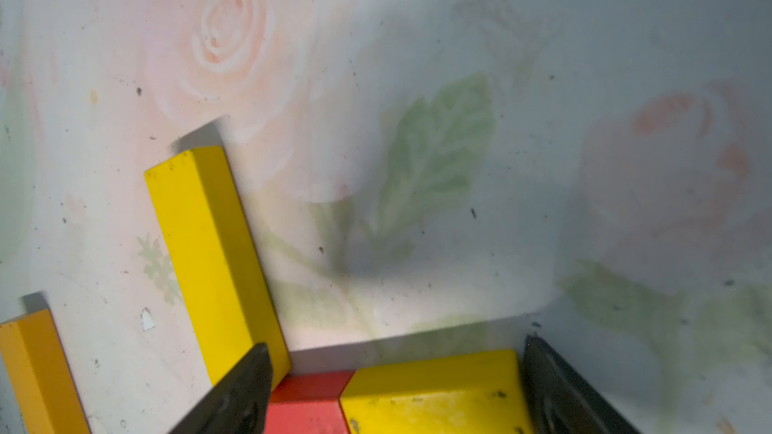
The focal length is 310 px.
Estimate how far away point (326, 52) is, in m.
0.106
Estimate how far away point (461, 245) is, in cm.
9.9
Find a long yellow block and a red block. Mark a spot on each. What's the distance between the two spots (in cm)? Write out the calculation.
Long yellow block: pixel (445, 399), depth ≈ 9.1 cm
Red block: pixel (303, 416), depth ≈ 11.0 cm
Gap in the image plane ≈ 5.0 cm
Depth gap = 11.0 - 9.1 = 1.9 cm
Total distance = sqrt(gap in the image plane^2 + depth gap^2) = sqrt(5.0^2 + 1.9^2) = 5.3 cm
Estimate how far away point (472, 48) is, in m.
0.090
